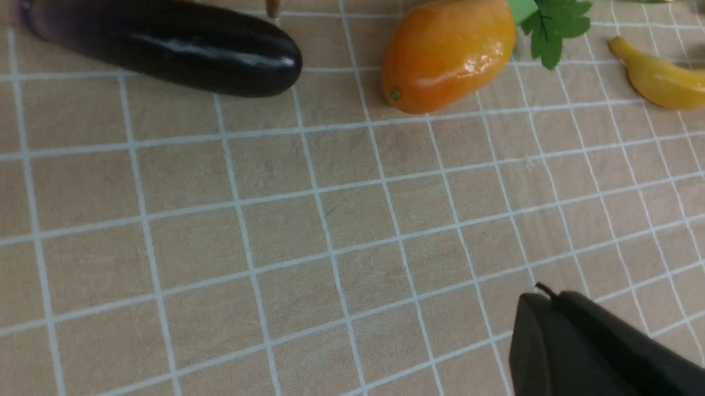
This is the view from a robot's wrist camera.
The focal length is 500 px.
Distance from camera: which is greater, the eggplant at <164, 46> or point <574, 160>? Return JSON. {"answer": "point <574, 160>"}
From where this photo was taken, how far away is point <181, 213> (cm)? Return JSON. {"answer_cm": 27.7}
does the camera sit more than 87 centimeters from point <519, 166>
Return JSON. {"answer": false}
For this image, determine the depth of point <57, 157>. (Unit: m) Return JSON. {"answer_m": 0.259}
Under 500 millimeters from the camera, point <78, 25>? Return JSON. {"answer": true}
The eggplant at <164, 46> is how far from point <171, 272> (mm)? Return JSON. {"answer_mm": 117}
